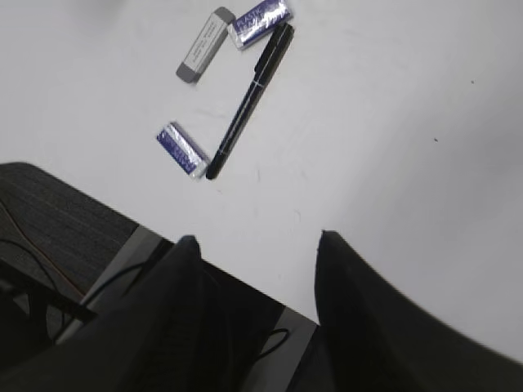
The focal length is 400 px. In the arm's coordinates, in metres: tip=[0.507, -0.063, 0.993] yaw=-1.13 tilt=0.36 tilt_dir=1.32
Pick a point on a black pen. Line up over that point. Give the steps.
Black pen: pixel (280, 40)
Spot straight below the gripper: (326, 162)
Error right in the picture ≈ -0.037 m
Error up in the picture ≈ 0.093 m
Picture right, in the arm's axes = (cos(yaw), sin(yaw)) = (cos(-1.13), sin(-1.13)) = (0.427, -0.904)
Picture up, in the arm's axes = (-sin(yaw), cos(yaw)) = (0.904, 0.427)
Move = error right × picture right + error up × picture up = -0.037 × (0.427, -0.904) + 0.093 × (0.904, 0.427) = (0.068, 0.073) m
Target = tip + move = (0.507, -0.063) + (0.068, 0.073) = (0.575, 0.010) m
Distance to move = √(0.068² + 0.073²) = 0.100 m
Lined up before moving (within 0.02 m)? 0.100 ≥ 0.02, so no
